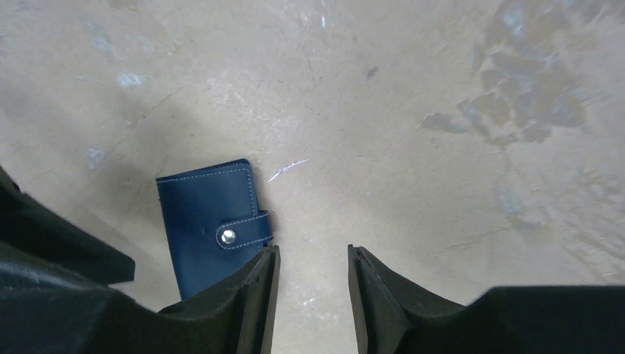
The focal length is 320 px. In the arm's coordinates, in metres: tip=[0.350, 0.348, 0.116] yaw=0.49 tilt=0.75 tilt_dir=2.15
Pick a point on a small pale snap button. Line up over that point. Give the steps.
Small pale snap button: pixel (228, 236)
Spot straight below the gripper: (324, 228)
Error right in the picture ≈ -0.068 m
Error up in the picture ≈ -0.004 m
Picture right, in the arm's axes = (cos(yaw), sin(yaw)) = (cos(0.49), sin(0.49)) = (0.882, 0.471)
Picture up, in the arm's axes = (-sin(yaw), cos(yaw)) = (-0.471, 0.882)
Move = error right × picture right + error up × picture up = -0.068 × (0.882, 0.471) + (-0.004) × (-0.471, 0.882) = (-0.058, -0.036) m
New position = tip + move = (0.350, 0.348) + (-0.058, -0.036) = (0.292, 0.312) m
Length of the move = √((-0.058)² + (-0.036)²) = 0.068 m
Already lined up (within 0.02 m)? 0.068 ≥ 0.02, so no
